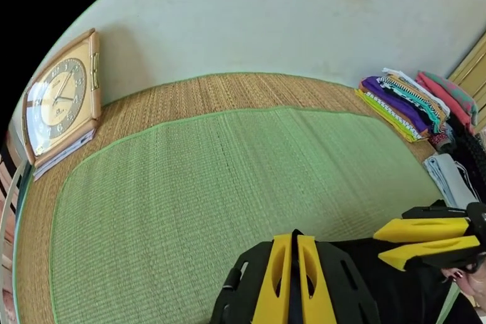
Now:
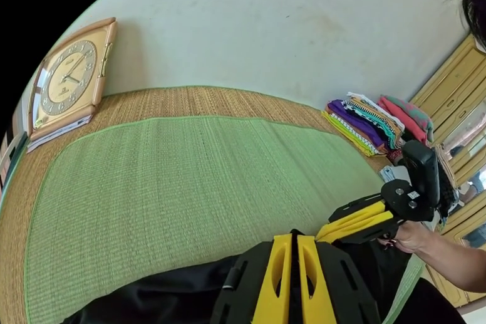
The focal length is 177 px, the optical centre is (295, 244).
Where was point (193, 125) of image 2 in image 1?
[209, 125]
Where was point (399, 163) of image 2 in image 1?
[443, 150]
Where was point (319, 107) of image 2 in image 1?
[352, 85]
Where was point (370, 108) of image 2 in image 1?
[410, 87]
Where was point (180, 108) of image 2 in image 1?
[192, 106]
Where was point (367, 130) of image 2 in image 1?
[409, 112]
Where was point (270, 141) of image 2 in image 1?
[301, 136]
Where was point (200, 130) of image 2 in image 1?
[217, 132]
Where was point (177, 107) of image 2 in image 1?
[189, 105]
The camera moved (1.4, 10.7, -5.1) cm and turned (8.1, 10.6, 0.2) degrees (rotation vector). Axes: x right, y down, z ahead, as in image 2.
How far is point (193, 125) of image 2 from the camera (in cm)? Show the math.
Match in image 1: (209, 125)
Lens distortion: too large to triangulate
Estimated depth ≈ 42.7 cm
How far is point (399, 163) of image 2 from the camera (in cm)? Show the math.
Match in image 1: (443, 150)
Lens distortion: too large to triangulate
Estimated depth ≈ 111.3 cm
